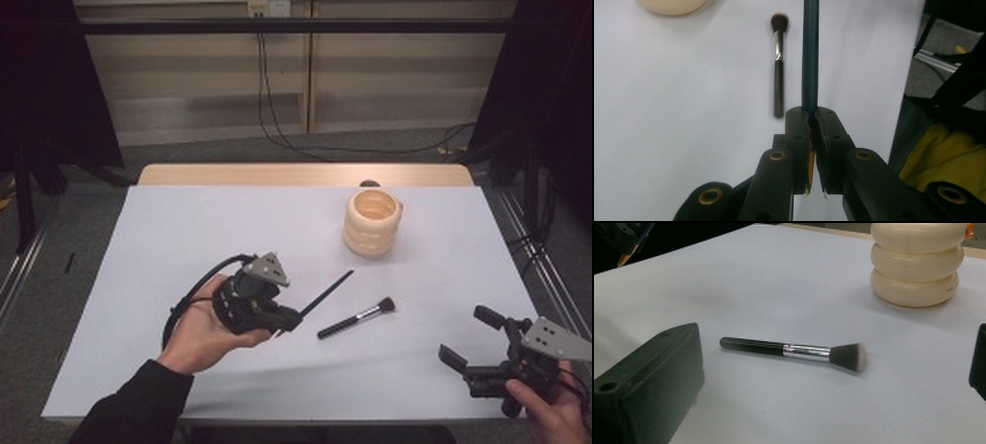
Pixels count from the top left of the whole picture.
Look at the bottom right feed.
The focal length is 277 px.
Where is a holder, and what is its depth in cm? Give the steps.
Pixel: (919, 255)
Endpoints: (871, 256), (963, 256)
Size in pixels = 963 - 871 = 92 px
True size ~ 9.8 cm
Depth = focal length * true size / size in pixels = 277 * 9.8 / 92 = 29.5 cm
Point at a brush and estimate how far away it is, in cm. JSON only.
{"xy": [793, 352], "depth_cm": 25.9}
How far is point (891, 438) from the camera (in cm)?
18.5
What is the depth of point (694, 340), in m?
0.082
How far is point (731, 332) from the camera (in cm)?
31.1
